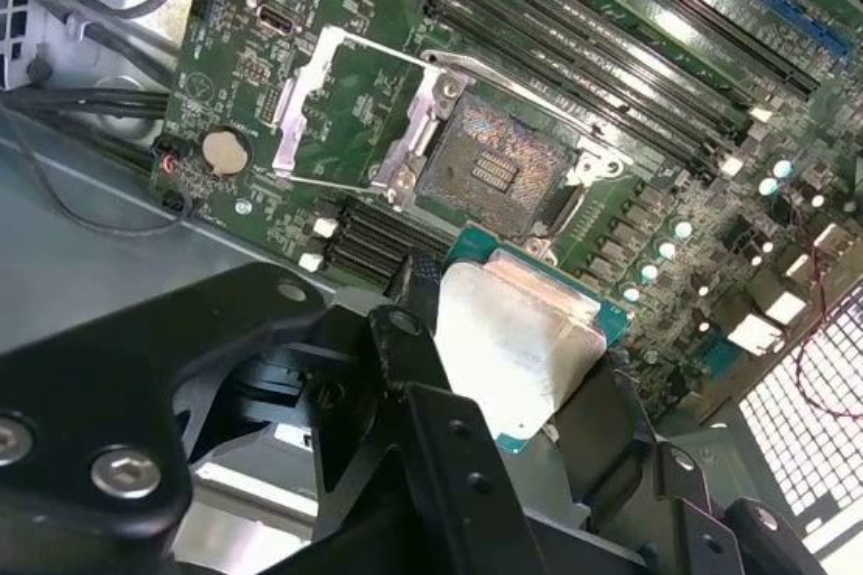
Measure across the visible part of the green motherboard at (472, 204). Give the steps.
Actual span ≈ 30.9 cm
Edge pixels: (199, 204), (854, 204)
Span in pixels = 854 − 199 = 655 px
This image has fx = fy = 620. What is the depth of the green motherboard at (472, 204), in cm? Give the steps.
Distance from the camera = focal length × actual span ÷ span in pixels = 620 × 30.9 ÷ 655 = 29.2 cm
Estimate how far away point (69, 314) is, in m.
0.224
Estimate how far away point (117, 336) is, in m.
0.076
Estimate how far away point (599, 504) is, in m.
0.127
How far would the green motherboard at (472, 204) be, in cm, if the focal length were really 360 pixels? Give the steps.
Distance from the camera = focal length × actual span ÷ span in pixels = 360 × 30.9 ÷ 655 = 17.0 cm
